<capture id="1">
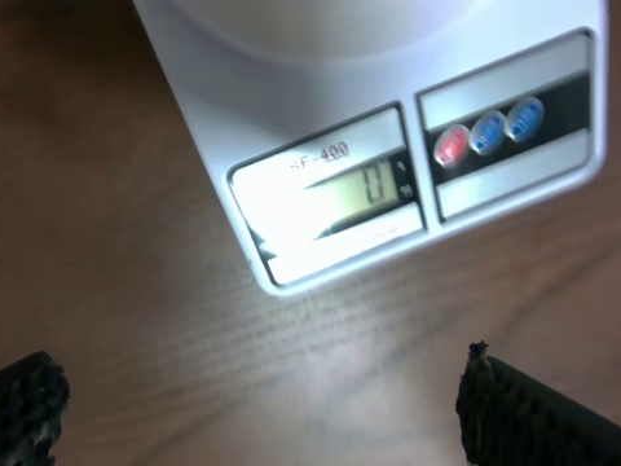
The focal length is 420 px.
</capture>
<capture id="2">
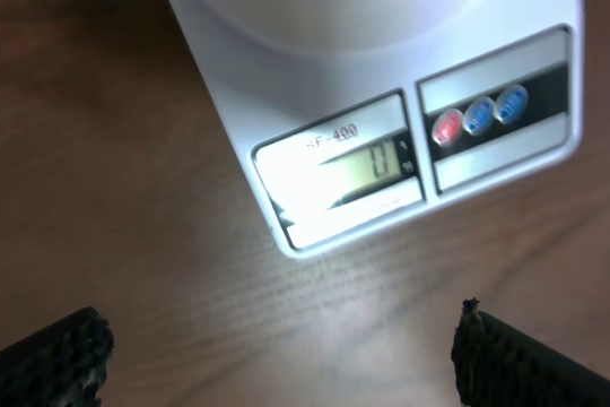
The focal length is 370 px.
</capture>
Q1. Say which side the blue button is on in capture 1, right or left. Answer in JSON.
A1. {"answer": "right"}

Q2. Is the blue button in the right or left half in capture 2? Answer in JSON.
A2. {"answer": "right"}

